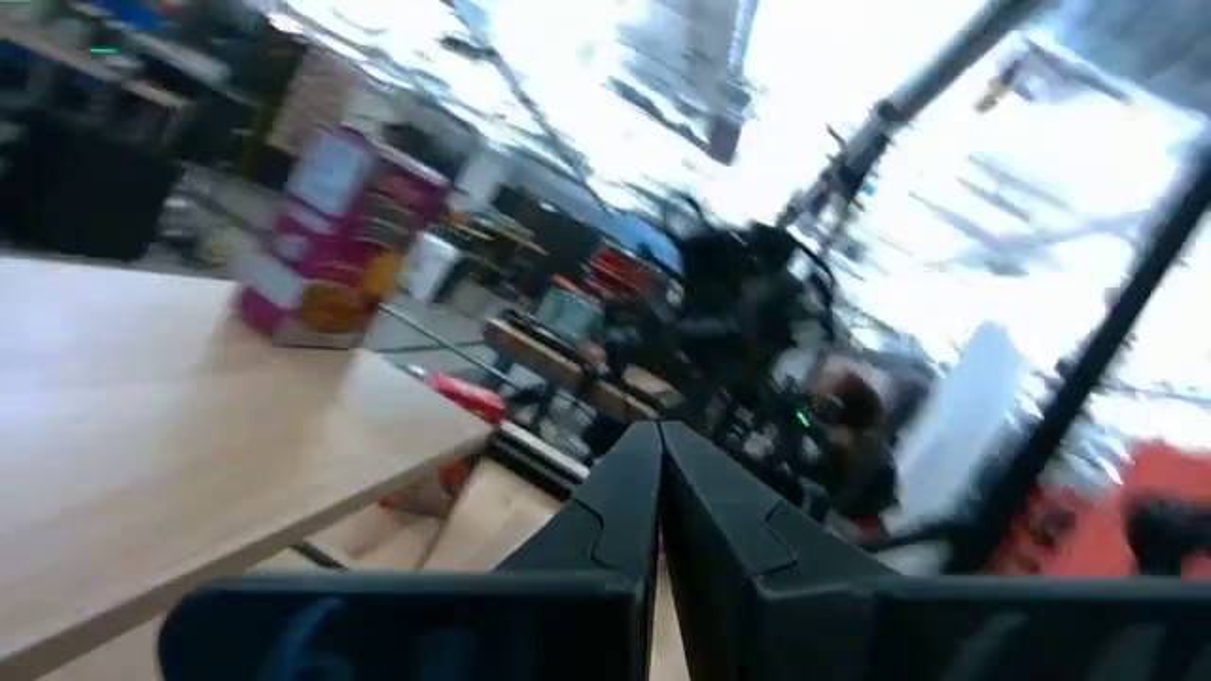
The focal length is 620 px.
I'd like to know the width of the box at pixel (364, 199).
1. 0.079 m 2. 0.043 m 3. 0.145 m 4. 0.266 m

1.

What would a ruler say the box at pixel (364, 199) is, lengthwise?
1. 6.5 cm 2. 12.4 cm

2.

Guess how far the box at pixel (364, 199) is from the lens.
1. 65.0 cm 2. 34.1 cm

2.

